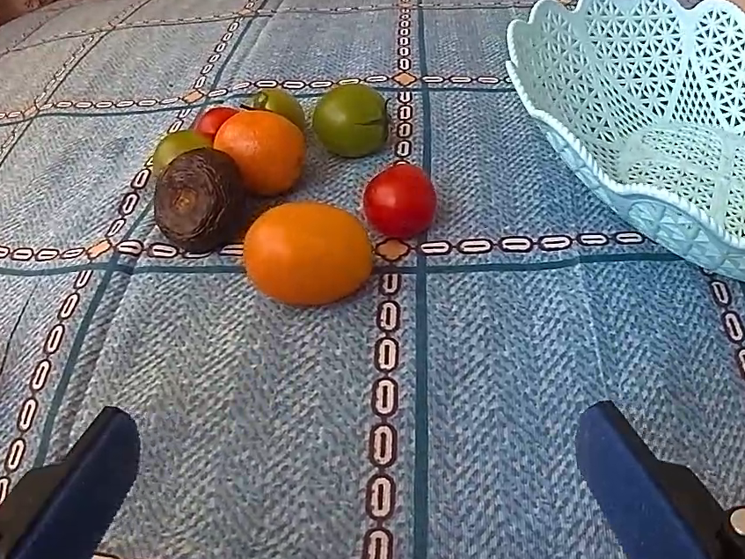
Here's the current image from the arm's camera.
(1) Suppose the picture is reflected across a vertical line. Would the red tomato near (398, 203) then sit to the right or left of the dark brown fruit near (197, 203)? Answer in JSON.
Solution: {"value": "left"}
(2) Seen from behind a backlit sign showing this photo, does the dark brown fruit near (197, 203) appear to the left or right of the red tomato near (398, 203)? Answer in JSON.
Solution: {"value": "right"}
